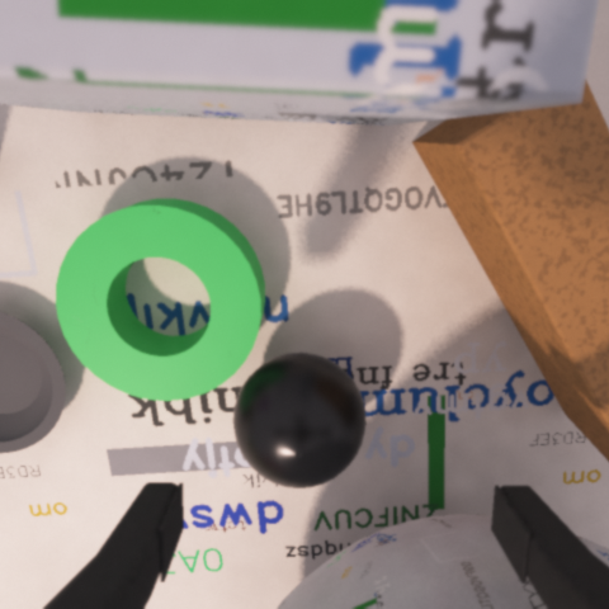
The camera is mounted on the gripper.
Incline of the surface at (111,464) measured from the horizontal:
0 deg
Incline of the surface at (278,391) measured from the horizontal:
52 deg
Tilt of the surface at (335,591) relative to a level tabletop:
76 deg
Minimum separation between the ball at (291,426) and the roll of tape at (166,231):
0.4 centimetres
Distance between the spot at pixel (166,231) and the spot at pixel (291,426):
6.8 centimetres
